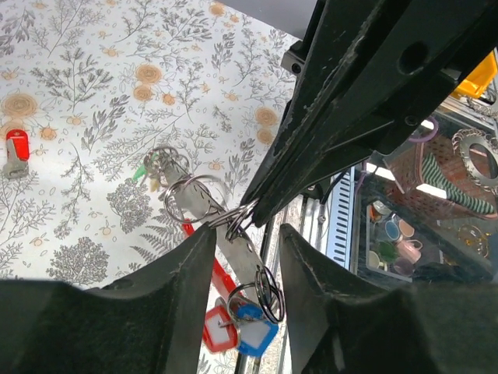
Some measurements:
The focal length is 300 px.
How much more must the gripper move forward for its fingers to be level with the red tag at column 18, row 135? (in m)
0.22

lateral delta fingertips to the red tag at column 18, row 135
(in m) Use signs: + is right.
-0.29

